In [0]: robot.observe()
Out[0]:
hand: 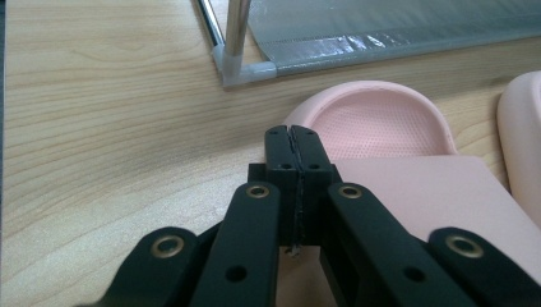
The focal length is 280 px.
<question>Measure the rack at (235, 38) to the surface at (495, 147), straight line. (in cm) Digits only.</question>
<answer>19.9</answer>
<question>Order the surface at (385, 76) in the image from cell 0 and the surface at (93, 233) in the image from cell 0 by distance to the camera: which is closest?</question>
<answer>surface at (93, 233) in the image from cell 0</answer>
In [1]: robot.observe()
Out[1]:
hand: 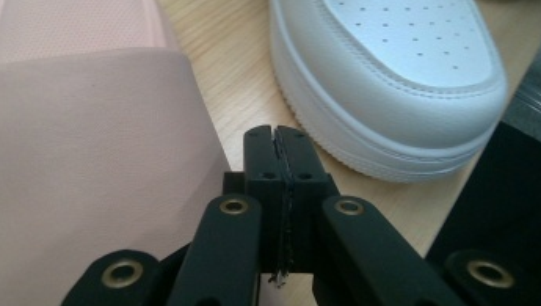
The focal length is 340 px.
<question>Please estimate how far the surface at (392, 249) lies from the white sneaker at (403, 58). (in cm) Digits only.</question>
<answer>9.6</answer>
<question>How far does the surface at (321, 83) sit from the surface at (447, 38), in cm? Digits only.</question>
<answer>5.4</answer>
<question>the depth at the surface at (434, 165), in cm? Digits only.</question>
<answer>14.7</answer>
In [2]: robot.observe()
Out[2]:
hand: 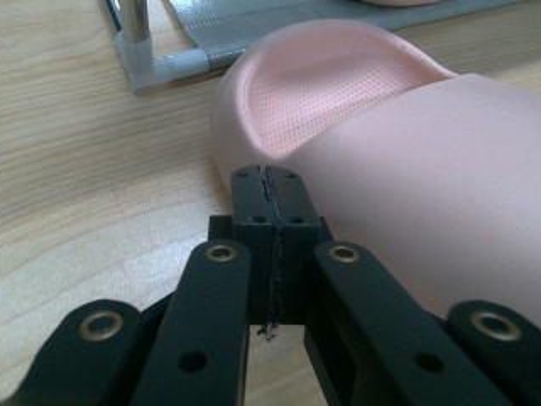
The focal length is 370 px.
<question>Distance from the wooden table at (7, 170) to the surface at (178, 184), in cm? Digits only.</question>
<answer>6.4</answer>
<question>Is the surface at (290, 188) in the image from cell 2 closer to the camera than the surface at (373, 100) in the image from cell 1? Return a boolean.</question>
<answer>true</answer>
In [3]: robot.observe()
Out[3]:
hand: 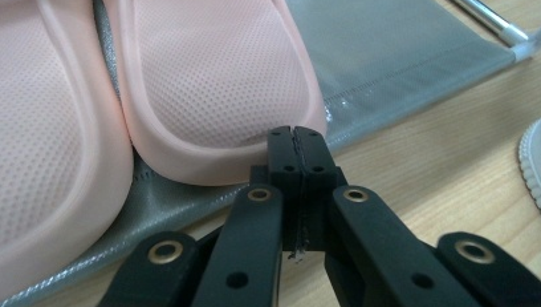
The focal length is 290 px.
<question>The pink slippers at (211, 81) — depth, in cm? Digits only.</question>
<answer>12.1</answer>
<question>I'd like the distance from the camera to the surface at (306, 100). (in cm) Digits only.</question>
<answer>12.2</answer>
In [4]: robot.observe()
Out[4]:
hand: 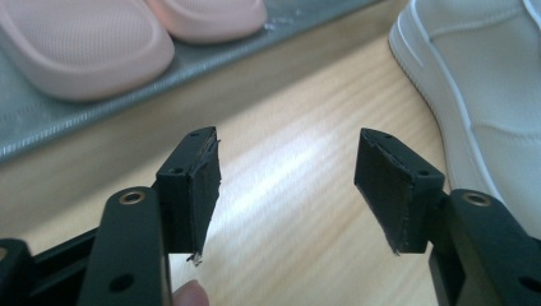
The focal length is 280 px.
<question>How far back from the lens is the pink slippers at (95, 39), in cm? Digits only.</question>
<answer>16.2</answer>
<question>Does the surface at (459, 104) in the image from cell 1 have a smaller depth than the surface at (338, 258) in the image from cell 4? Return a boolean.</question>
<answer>true</answer>
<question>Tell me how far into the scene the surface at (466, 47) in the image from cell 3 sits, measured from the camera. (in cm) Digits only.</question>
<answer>19.9</answer>
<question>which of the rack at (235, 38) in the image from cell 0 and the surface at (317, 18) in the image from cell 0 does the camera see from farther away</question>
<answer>surface at (317, 18) in the image from cell 0</answer>
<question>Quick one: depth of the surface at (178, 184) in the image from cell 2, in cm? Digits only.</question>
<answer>14.3</answer>
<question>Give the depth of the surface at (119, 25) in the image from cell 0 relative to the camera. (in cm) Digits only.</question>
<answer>17.6</answer>
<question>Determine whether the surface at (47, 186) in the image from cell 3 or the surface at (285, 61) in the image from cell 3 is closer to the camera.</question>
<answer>surface at (47, 186) in the image from cell 3</answer>
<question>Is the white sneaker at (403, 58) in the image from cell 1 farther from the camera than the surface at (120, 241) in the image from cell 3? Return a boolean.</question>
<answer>true</answer>
